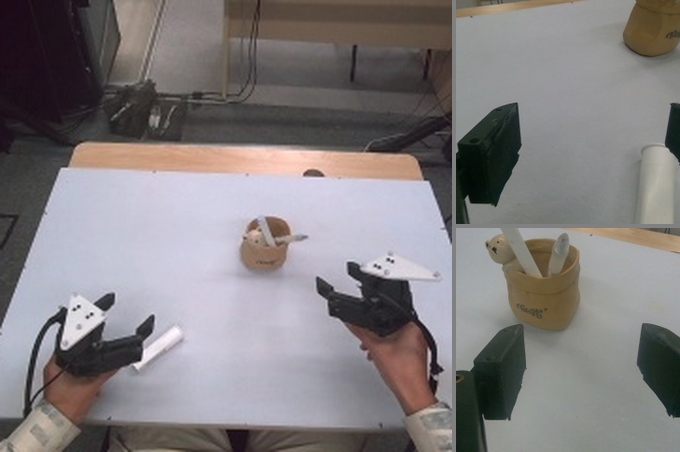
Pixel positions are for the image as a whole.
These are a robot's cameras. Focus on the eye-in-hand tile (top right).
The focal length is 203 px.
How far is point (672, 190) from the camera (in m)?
0.134
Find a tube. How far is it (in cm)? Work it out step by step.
Location: (656, 186)
Edges: (638, 183), (674, 185)
Size in pixels = √((674 - 638)² + (185 - 183)²) = 36 px
Physical size ≈ 2.3 cm
Depth = focal length × physical size / size in pixels = 203 × 2.3 / 36 = 13.0 cm
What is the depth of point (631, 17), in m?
0.282
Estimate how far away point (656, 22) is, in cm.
25.5
